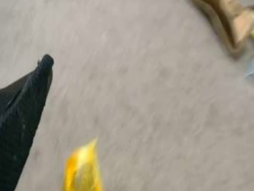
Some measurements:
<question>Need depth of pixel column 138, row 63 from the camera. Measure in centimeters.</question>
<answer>36.6</answer>
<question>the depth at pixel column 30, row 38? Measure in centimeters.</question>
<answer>32.7</answer>
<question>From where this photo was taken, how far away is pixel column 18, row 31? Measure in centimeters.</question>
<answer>32.6</answer>
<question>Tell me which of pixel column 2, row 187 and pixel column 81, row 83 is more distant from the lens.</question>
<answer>pixel column 81, row 83</answer>
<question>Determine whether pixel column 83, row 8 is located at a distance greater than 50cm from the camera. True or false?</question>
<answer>false</answer>
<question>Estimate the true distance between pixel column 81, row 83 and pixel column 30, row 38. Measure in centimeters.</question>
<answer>8.0</answer>
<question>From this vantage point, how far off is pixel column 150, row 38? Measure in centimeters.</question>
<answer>40.6</answer>
